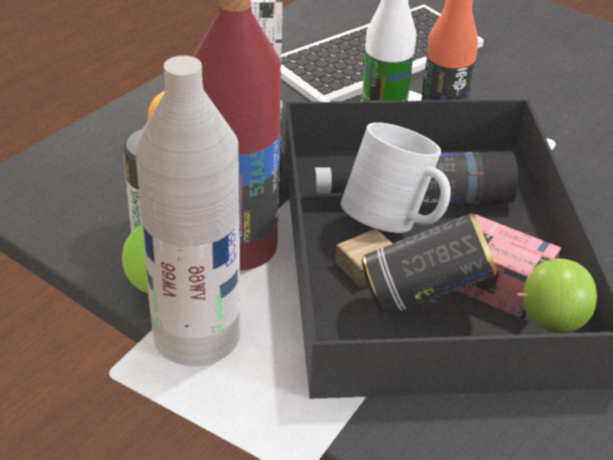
Check which of the can near (428, 264) and pixel (79, 318) is farther from the camera. pixel (79, 318)
Is the gap between the camera and the bottle near (190, 220) smaller than 100 cm? yes
depth from camera for the mug near (394, 179) 103.8 cm
